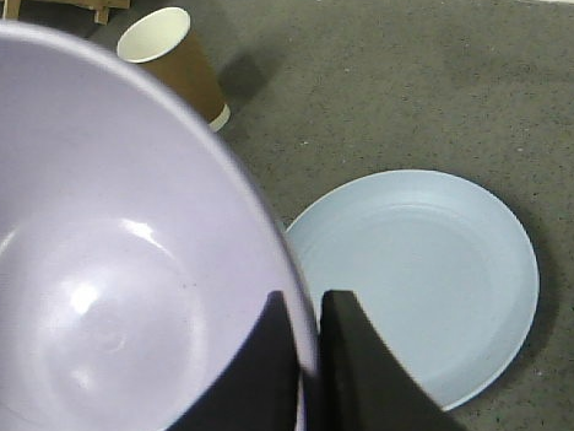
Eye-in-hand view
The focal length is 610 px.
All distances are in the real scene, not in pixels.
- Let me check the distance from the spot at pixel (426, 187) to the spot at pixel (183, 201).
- ~16.2 inches
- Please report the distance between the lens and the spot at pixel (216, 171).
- ~5.4 inches
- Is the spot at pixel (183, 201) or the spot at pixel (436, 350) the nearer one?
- the spot at pixel (183, 201)
